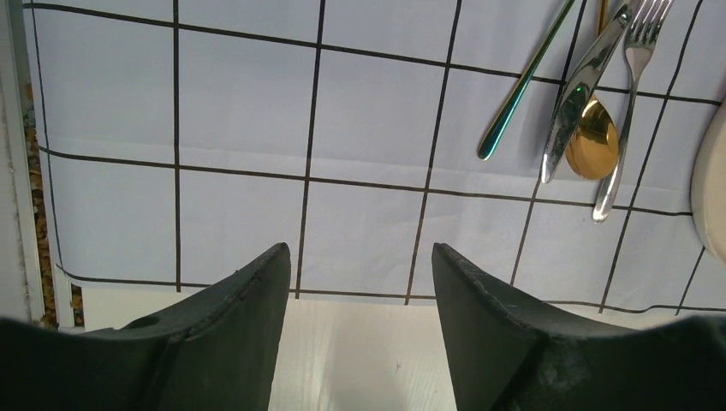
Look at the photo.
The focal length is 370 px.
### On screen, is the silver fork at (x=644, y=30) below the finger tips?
no

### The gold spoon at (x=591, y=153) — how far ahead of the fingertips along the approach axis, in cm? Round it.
around 10 cm

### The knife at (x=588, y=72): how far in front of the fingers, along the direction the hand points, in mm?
around 139 mm

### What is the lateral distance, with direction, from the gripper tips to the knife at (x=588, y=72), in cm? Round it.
right 15 cm

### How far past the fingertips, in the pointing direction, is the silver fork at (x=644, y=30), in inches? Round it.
around 6 in

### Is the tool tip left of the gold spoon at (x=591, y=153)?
yes

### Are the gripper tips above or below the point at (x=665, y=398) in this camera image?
above

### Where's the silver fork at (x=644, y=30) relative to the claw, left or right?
right

